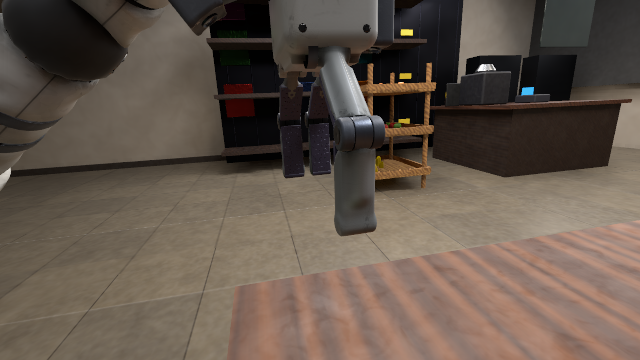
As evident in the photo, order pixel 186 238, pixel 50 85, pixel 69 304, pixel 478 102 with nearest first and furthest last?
pixel 50 85, pixel 69 304, pixel 186 238, pixel 478 102

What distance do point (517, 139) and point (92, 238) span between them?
487.0cm

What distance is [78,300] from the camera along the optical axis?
5.434 ft

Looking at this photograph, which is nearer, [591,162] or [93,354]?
[93,354]

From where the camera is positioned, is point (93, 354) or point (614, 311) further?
point (93, 354)

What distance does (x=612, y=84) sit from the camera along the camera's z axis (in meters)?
5.47

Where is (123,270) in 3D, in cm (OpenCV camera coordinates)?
(-135.5, 62.4, 195.5)

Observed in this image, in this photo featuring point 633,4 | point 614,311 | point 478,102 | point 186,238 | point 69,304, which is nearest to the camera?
point 614,311

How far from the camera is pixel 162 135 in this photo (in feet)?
18.99

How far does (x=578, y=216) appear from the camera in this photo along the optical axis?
2496 millimetres

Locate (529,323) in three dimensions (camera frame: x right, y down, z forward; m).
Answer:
(0.244, 0.167, 0.331)

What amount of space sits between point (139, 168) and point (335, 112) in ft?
21.54

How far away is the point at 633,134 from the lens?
5410 mm

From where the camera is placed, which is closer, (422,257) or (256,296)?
(256,296)

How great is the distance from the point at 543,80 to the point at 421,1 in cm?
290.0

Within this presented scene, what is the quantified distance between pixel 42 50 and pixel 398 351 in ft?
1.44

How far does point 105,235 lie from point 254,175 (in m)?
2.30

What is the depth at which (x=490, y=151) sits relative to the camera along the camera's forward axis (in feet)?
13.18

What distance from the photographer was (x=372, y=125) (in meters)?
0.12

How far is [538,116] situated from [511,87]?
2.08 m

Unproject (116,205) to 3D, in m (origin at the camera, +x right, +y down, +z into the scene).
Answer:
(-2.423, 0.304, 3.375)

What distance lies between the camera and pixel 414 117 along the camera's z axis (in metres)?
5.79

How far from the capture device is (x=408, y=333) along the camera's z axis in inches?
12.76
